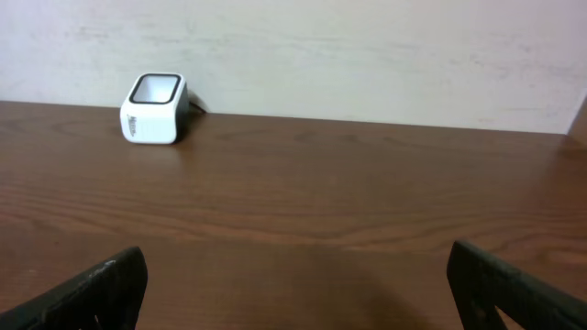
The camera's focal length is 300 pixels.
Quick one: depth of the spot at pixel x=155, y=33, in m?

0.543m.

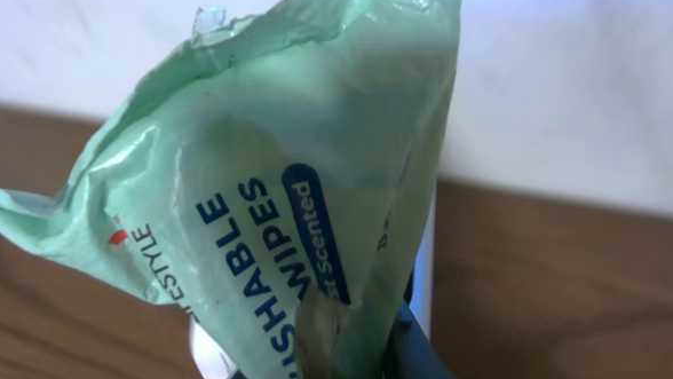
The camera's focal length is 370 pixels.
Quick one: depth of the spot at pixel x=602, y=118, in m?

0.196m.

